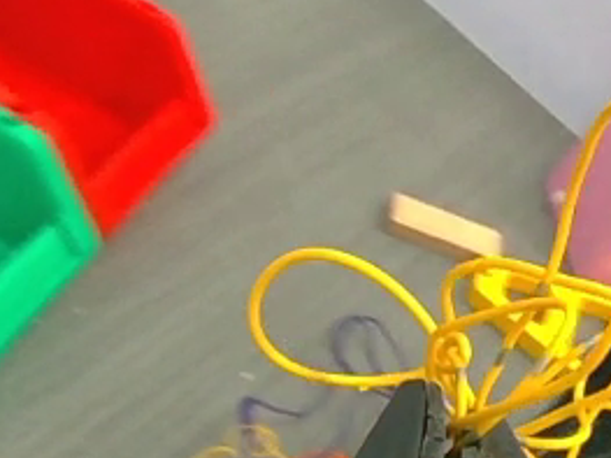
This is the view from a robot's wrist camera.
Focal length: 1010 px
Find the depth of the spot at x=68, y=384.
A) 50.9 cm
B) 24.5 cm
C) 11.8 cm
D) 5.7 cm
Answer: A
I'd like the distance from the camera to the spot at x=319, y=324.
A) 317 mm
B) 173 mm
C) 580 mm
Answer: C
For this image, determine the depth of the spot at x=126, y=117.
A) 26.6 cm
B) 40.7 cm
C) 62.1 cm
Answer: C
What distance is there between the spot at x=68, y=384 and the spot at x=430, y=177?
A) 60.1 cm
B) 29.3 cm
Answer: B
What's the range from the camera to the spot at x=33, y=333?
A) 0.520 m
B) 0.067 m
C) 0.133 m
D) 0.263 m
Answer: A
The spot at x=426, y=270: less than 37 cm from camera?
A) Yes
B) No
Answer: B
